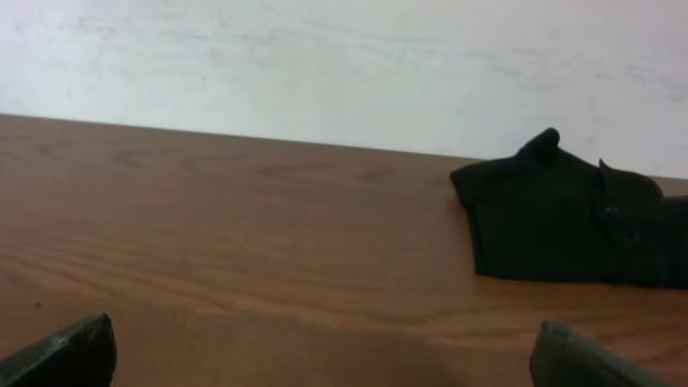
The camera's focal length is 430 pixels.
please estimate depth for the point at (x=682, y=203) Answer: 15.9 inches
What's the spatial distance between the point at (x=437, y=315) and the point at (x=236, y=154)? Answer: 13.9 inches
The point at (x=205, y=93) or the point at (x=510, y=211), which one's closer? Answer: The point at (x=510, y=211)
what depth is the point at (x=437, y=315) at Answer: 13.4 inches
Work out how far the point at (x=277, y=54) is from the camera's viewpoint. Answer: 22.5 inches
